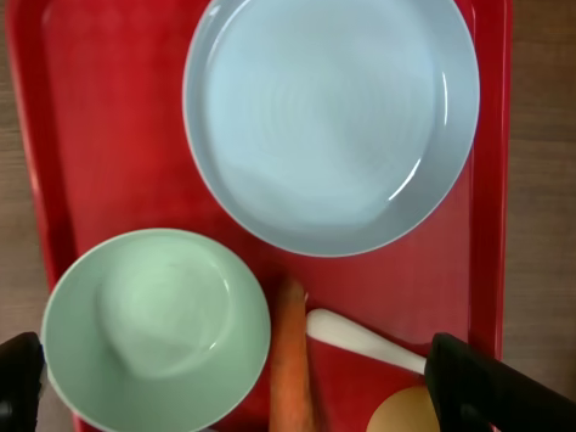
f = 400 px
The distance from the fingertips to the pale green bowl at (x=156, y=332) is 0.173 m.
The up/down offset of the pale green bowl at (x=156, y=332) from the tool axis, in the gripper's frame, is 0.109 m down.
